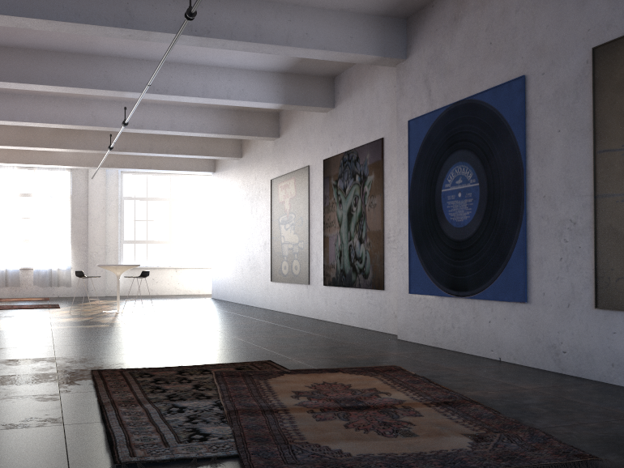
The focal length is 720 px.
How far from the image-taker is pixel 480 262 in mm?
7286

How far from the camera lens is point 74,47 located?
10.0m

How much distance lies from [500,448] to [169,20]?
6.04 meters

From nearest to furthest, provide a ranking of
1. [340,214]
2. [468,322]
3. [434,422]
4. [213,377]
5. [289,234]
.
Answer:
[434,422]
[213,377]
[468,322]
[340,214]
[289,234]

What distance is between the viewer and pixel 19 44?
32.6 feet

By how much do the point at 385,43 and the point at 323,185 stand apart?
3.66 meters

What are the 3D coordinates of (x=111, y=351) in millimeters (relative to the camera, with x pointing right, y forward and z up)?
(-2198, 7856, -1285)

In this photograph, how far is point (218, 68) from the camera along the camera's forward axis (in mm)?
11021

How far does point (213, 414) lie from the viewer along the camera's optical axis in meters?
4.39

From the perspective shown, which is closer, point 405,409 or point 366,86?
point 405,409

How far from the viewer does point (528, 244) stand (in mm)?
6591

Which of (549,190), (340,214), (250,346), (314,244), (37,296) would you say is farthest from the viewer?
(37,296)

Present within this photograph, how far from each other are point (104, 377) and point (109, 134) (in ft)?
36.3

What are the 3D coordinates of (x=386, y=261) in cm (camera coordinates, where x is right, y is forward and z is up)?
(103, 981, -38)

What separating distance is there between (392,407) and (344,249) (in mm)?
6683

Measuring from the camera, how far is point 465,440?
3.69 metres

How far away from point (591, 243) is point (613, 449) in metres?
2.54

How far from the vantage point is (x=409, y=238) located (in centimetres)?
872

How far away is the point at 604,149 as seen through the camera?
18.7ft

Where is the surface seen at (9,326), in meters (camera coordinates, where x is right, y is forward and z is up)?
(-4.63, 10.98, -1.42)

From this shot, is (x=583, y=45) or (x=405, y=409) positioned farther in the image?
(x=583, y=45)

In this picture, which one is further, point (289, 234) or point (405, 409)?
point (289, 234)

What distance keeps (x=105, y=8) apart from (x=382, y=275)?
4895mm
